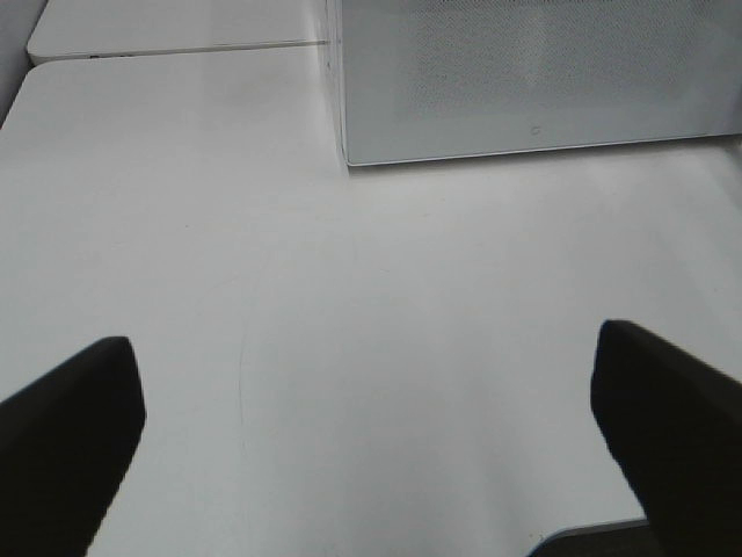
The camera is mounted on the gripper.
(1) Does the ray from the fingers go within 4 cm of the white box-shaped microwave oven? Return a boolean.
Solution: False
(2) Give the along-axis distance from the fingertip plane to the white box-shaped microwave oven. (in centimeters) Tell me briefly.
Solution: 39.3 cm.
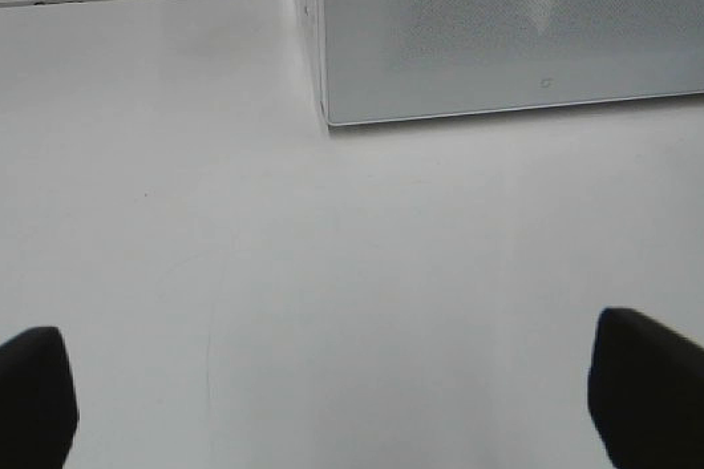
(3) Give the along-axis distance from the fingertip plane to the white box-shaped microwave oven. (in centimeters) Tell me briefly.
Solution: 39.4 cm.
